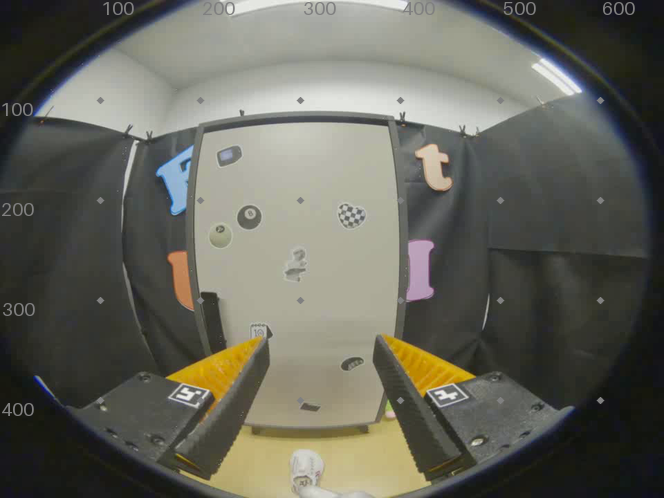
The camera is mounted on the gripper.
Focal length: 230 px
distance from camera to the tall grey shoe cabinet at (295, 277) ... 36.0 cm.
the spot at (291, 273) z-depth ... 35.9 cm.
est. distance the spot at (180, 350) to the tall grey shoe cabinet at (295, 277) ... 92.2 cm.
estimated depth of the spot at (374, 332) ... 37.1 cm.
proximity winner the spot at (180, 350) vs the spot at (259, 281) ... The spot at (259, 281).
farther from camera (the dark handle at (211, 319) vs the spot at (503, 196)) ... The spot at (503, 196).
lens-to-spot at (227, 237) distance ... 34.9 cm.
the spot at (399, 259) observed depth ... 37.0 cm.
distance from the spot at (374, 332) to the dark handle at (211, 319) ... 28.6 cm.
